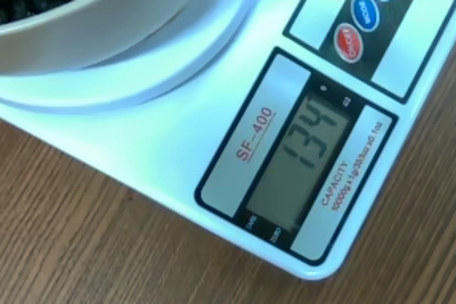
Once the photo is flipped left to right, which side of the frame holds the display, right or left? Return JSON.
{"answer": "left"}
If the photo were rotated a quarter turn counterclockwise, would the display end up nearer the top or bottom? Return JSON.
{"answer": "top"}
